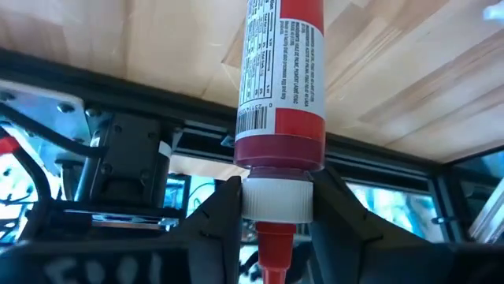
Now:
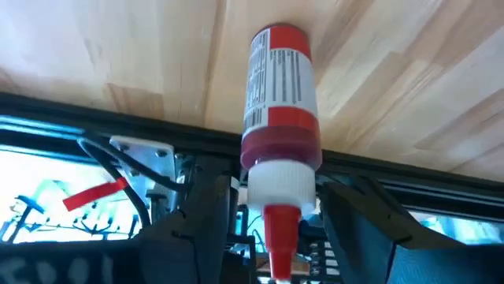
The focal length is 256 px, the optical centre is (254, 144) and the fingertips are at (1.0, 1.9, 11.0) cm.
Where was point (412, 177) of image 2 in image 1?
[351, 150]
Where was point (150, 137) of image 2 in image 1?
[47, 84]
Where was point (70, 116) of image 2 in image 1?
out of view
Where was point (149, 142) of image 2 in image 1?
[46, 92]
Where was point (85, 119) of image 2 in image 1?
out of view
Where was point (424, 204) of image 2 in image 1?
[360, 177]
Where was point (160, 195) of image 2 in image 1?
[75, 161]
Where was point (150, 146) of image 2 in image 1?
[48, 97]
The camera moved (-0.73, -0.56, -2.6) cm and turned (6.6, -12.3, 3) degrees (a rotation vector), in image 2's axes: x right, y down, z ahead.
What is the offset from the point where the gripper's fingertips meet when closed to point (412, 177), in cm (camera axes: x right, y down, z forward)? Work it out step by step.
Match in image 1: (351, 150)
Lens distortion: small, but the shift is too small to rely on once the turn is undone
Depth by eye: about 26.0 cm
Right of the camera: about 16.2 cm
Down from the camera: about 3.3 cm
From the fingertips = (right, down, depth) - fingertips = (16.2, 3.3, 26.0) - (1.0, 1.9, 11.0) = (15.2, 1.4, 15.0) cm
Between the fingers? no
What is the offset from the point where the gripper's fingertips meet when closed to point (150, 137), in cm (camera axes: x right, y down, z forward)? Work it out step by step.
Match in image 1: (47, 84)
Lens distortion: small
With the camera's turn undone = (47, 84) rotated by (-6.6, 12.3, -3) degrees = (126, 128)
Disparity in x = 126 - 150 = -24 px
Pixels from centre = 126 - 254 = -128 px
Depth = (focal length * move right - pixels from centre * move ahead) / disparity = (256 * (-0.73) - (-128) * (-2.6)) / (-24) = (-186.88 - 332.8) / (-24) = -519.68 / (-24) = 21.7 cm
Right of the camera = (x - centre x) * depth / focal length = (150 - 254) * 21.7 / 256 = -8.8 cm
Down from the camera = (y - centre y) * depth / focal length = (137 - 144) * 21.7 / 256 = -0.6 cm
From the fingertips = (right, down, depth) - fingertips = (-8.8, -0.6, 21.7) - (1.0, 1.9, 11.0) = (-9.8, -2.5, 10.7) cm
Between the fingers? no
